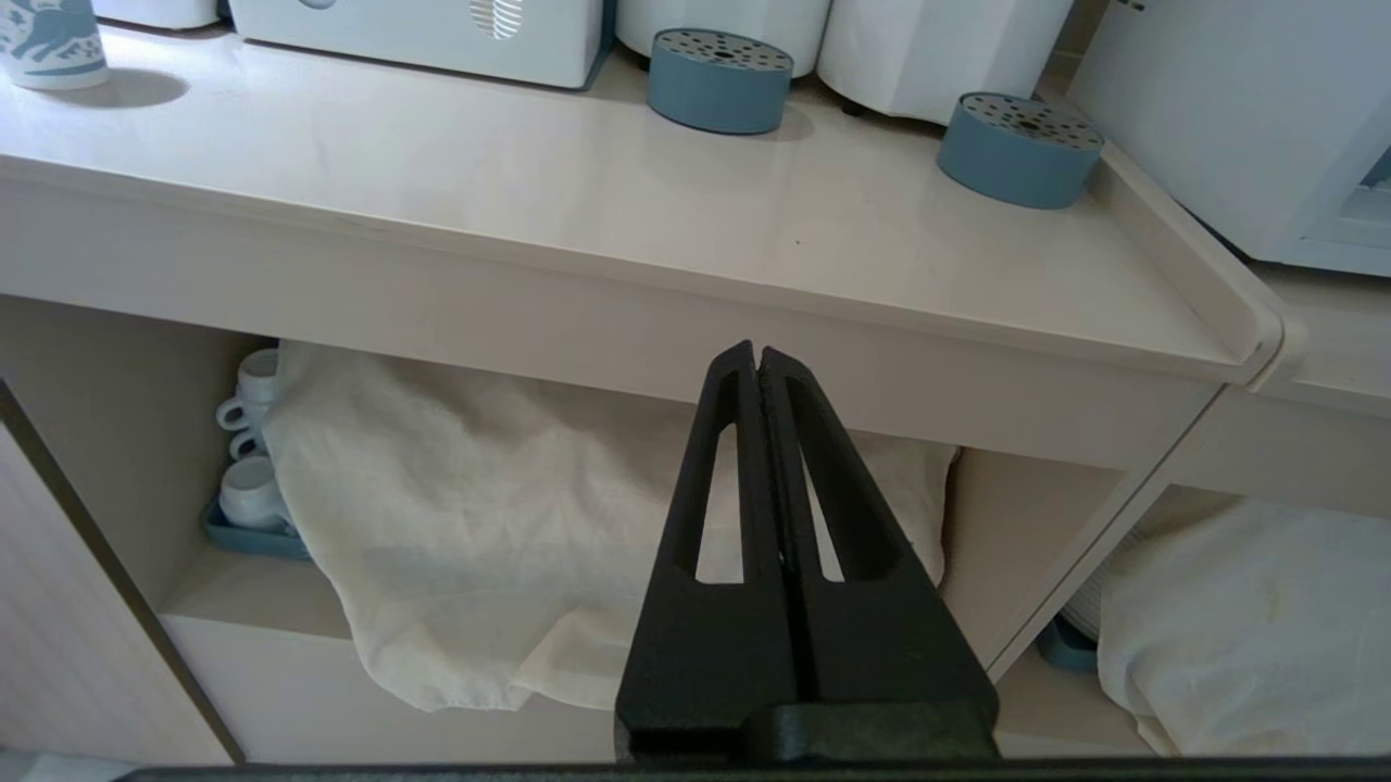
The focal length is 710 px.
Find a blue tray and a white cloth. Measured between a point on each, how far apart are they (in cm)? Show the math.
Blue tray: pixel (234, 539), depth ≈ 75.4 cm
White cloth: pixel (475, 481), depth ≈ 69.8 cm
Difference across the image ≈ 28.6 cm
Depth difference = 75.4 - 69.8 = 5.6 cm
Straight-line distance = √(difference across the image² + depth difference²) = √(28.6² + 5.6²) = 29.1 cm
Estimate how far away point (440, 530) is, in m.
0.71
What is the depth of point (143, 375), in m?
0.64
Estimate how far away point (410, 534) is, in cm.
71.2
